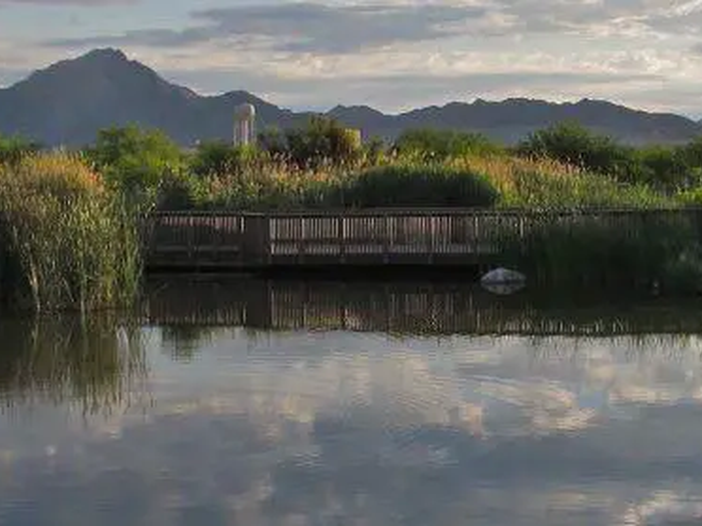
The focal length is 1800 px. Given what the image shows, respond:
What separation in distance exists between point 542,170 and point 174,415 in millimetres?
20793

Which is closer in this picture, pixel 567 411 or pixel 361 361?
pixel 567 411

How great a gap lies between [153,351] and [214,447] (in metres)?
4.89

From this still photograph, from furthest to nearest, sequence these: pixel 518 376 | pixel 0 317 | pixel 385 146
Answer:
pixel 385 146 > pixel 0 317 > pixel 518 376

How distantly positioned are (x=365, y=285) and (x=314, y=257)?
155 centimetres

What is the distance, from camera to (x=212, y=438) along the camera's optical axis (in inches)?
405

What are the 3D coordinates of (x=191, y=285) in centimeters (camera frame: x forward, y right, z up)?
(2195, -193, -27)

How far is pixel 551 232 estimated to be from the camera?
21.2 m

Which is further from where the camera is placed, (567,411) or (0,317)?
(0,317)

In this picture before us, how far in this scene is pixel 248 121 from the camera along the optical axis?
43.9 m

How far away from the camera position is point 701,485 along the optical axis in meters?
8.68

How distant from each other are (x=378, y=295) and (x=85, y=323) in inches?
180

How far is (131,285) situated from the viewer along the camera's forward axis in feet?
60.6

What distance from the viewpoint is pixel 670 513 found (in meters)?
8.07

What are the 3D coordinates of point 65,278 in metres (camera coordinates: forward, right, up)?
(18.02, -2.83, -0.15)

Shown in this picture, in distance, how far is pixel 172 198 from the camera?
28033 mm

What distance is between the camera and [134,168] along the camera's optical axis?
36.1 m

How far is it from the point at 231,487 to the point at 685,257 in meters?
11.6

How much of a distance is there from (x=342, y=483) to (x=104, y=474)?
1263 millimetres

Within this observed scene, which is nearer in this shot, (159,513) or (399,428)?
(159,513)

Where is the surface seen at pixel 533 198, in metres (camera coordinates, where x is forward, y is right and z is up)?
(27.61, 2.80, 0.99)

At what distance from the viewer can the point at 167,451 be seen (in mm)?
9860

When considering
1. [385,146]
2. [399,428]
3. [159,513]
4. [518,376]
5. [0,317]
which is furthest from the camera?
[385,146]
